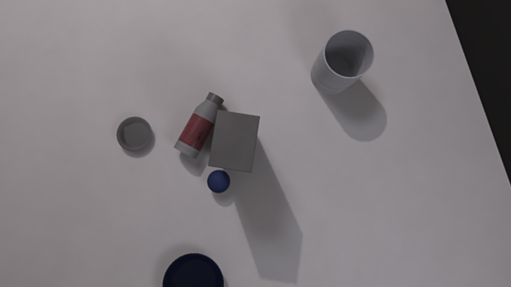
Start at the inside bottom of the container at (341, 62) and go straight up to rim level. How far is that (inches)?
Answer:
4
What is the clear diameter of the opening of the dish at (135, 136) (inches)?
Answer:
2
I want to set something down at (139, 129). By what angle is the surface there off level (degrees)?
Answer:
0
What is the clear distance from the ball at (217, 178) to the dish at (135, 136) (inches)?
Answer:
5
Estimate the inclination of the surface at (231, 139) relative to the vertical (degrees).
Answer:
90
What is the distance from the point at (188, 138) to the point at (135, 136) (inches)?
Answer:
4
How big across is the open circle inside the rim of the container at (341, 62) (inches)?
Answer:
3
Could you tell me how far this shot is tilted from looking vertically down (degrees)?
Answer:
5
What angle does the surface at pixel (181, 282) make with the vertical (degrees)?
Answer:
90
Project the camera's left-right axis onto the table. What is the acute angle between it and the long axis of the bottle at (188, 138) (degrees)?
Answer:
62
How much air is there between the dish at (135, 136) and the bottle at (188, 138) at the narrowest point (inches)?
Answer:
2
